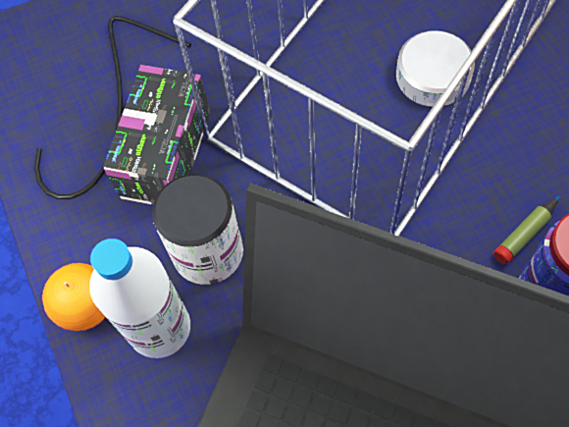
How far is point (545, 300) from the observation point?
1.798 ft

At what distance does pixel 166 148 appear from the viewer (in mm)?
769

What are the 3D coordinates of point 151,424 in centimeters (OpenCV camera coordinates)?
(-12.7, 20.1, 72.5)

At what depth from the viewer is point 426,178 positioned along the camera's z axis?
822 millimetres

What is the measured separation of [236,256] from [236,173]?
113 millimetres

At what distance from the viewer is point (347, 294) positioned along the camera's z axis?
640mm

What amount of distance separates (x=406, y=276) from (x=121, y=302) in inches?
9.11

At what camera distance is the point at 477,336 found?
0.610m

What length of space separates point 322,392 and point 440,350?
13.2 cm

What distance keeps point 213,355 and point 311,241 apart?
8.14 inches

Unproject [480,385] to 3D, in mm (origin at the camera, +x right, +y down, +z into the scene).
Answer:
(171, 150, 659)

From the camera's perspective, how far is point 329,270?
62.6cm

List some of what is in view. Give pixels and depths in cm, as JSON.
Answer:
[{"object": "bottle", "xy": [138, 298], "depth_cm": 62.3}, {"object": "box", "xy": [156, 133], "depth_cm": 77.6}]

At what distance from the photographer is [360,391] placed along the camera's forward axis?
716mm

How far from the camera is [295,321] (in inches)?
27.70
